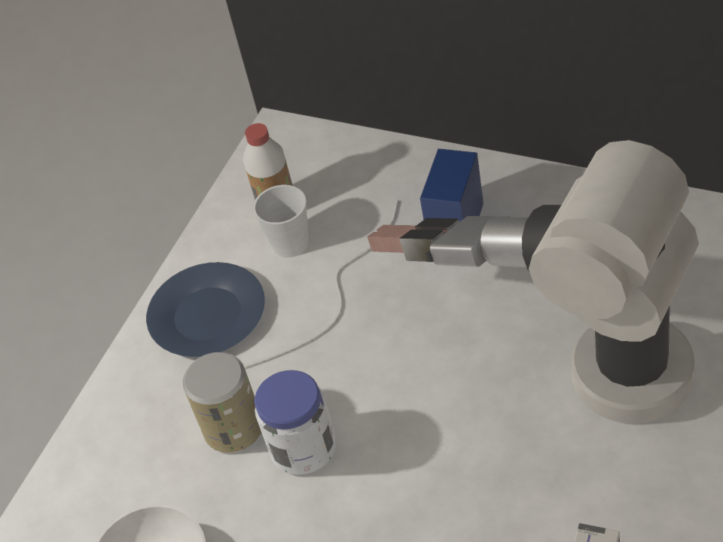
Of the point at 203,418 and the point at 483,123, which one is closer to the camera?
the point at 203,418

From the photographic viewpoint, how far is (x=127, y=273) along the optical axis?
2850 millimetres

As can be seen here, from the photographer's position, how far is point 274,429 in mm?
1556

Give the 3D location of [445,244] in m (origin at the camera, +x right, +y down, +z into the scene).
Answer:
(0.095, -0.030, 1.566)

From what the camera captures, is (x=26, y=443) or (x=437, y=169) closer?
(x=437, y=169)

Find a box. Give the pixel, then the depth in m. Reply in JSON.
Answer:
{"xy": [453, 186], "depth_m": 1.751}

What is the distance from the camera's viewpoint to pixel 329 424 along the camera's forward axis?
1598 millimetres

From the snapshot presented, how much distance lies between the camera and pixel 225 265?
1.836 m

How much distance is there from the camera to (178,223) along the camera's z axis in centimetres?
292.1

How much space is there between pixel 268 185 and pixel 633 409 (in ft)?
1.891

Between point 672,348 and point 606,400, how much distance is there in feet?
0.351

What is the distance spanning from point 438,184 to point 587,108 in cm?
22.0

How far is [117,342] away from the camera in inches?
70.71

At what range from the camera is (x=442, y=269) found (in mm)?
1794

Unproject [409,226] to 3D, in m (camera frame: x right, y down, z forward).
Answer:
(0.057, -0.053, 1.661)

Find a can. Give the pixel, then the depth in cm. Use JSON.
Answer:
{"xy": [222, 401], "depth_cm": 157.6}

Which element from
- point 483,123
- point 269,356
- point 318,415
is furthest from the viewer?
point 483,123

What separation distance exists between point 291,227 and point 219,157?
4.178 feet

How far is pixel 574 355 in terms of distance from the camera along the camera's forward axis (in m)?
1.631
